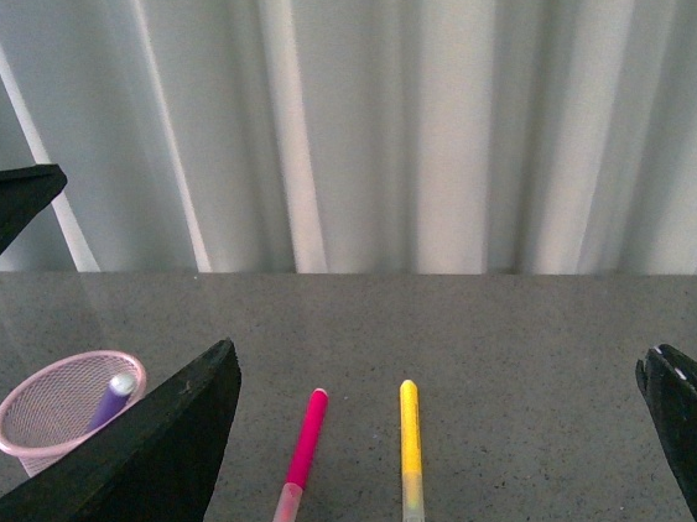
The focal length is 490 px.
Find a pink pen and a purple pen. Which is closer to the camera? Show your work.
Pink pen: pixel (316, 408), depth ≈ 44.1 cm
Purple pen: pixel (121, 386), depth ≈ 33.8 cm
Compare the depths: 33.8 < 44.1
Answer: purple pen
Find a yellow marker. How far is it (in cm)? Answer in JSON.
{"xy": [410, 417], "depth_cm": 42.6}
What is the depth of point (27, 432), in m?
0.342
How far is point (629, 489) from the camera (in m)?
0.376
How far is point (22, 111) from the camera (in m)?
0.536
